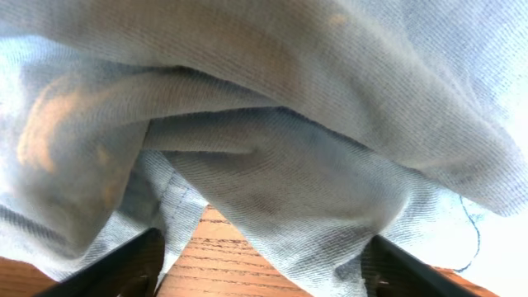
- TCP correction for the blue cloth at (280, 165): 0.6 cm to the right, then 3.3 cm up.
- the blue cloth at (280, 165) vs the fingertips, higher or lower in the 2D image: Higher.
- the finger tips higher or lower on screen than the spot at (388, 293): Higher.
